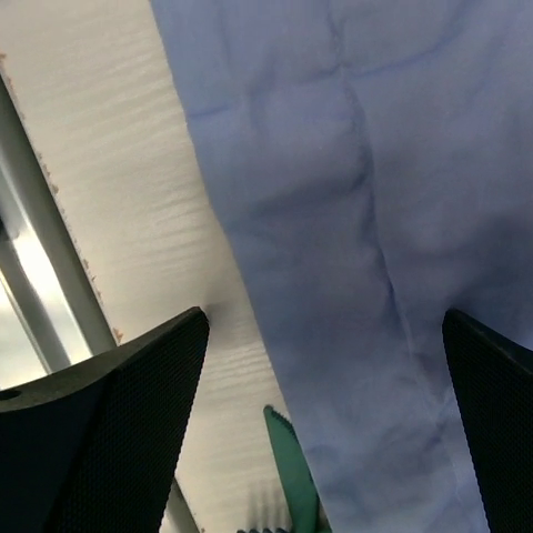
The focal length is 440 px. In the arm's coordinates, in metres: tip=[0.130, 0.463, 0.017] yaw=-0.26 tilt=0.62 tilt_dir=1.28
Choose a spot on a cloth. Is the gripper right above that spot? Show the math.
Cloth: pixel (411, 160)
Going straight down, the gripper lands at: (322, 317)
Error right in the image: about 0.027 m
Error up in the image: about 0.053 m
Image right, in the arm's axes = (cos(yaw), sin(yaw)) = (cos(-0.26), sin(-0.26)) = (0.966, -0.257)
Image up, in the arm's axes = (-sin(yaw), cos(yaw)) = (0.257, 0.966)
Move = error right * image right + error up * image up = 0.027 * (0.966, -0.257) + 0.053 * (0.257, 0.966) = (0.040, 0.044) m
New position = tip + move = (0.130, 0.463) + (0.040, 0.044) = (0.170, 0.507) m
Length of the move = sqrt(0.040^2 + 0.044^2) = 0.059 m
Lined up (within 0.02 m)? 0.059 >= 0.02, so no
